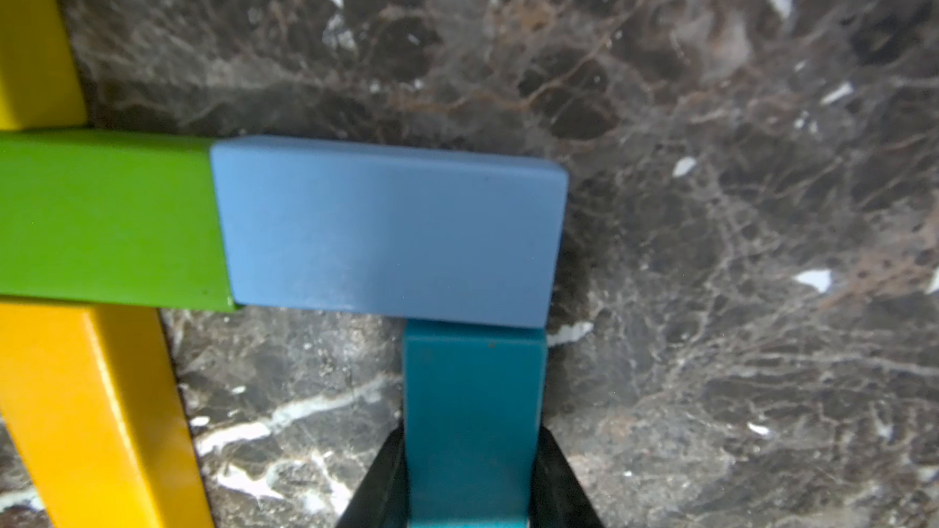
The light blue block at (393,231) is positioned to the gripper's left.
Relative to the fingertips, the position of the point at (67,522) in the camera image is lower.
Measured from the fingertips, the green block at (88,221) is 3.6 in away.
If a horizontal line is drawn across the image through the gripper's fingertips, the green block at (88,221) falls above it.
